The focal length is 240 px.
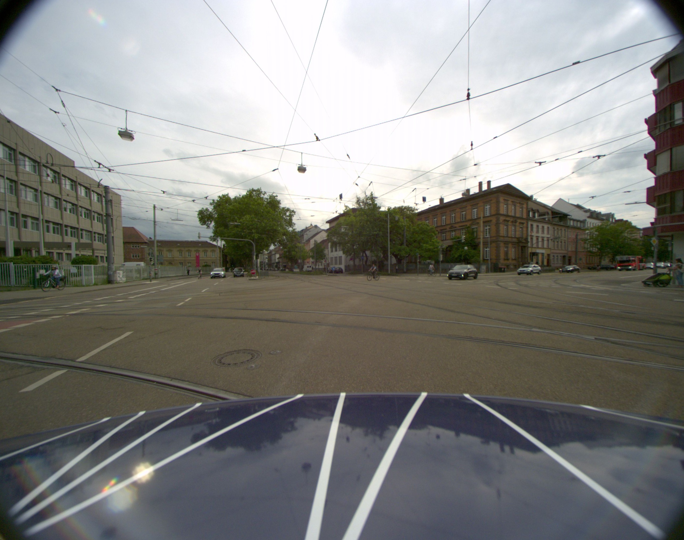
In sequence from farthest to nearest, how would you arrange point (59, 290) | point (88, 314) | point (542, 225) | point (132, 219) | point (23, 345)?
point (542, 225) → point (132, 219) → point (59, 290) → point (88, 314) → point (23, 345)

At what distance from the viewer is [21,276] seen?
20.5 metres

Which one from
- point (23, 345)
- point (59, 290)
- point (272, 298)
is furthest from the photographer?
point (59, 290)

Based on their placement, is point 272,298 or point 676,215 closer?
point 272,298

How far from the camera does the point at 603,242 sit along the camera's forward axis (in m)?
59.0

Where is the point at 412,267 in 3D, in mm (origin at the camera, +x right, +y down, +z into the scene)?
(12264, -982, 42617)

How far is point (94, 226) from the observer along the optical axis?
173 ft

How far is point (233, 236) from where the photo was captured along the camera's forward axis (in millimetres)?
40786

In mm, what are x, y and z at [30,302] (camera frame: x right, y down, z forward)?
(-15593, 1497, 11962)

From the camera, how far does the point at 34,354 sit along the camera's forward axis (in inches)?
183

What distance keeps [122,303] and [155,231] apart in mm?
31406

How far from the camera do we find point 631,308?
805 cm

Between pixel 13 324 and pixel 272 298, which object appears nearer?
pixel 13 324

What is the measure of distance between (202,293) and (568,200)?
97.2 metres

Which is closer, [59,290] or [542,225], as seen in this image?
[59,290]

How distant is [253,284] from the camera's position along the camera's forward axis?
2143cm

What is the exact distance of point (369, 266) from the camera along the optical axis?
5274cm

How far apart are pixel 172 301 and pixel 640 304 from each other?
19230 mm

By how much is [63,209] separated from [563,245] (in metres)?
107

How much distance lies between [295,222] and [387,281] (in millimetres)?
52178

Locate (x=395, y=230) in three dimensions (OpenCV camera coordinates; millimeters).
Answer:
(10789, -8672, 49588)

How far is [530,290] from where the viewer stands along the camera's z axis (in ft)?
44.2

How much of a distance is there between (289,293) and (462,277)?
19.3 meters
